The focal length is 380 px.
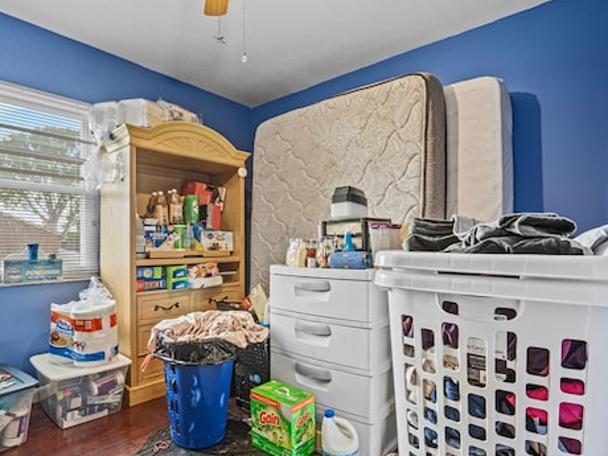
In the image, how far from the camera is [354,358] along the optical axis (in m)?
1.51

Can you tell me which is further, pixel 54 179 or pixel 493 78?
pixel 54 179

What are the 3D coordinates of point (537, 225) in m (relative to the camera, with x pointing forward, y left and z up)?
(0.64, -0.40, 0.00)

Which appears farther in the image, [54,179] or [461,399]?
[54,179]

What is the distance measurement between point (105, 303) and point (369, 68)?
8.04 ft

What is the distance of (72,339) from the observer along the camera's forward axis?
2.17 m

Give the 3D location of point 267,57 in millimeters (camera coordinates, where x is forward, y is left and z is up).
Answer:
(2866, 260, 1258)

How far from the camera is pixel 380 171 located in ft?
7.33

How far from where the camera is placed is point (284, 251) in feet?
9.27

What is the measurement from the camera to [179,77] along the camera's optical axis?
10.5ft

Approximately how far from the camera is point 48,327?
249 cm

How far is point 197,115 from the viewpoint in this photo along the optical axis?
3195 mm

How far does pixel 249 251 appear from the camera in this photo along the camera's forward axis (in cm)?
345

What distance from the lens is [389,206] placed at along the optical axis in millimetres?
2159

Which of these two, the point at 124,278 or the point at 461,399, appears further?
the point at 124,278

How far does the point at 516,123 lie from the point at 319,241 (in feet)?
4.73

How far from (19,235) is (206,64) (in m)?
1.73

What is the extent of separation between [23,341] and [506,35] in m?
3.47

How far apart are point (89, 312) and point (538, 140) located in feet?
8.94

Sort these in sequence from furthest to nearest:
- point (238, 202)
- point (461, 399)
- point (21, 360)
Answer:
point (238, 202) > point (21, 360) > point (461, 399)

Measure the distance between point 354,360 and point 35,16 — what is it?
270 centimetres

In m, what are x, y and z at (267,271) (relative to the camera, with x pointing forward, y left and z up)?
(2.92, 0.27, -0.33)

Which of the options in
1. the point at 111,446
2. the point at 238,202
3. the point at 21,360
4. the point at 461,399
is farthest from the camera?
the point at 238,202
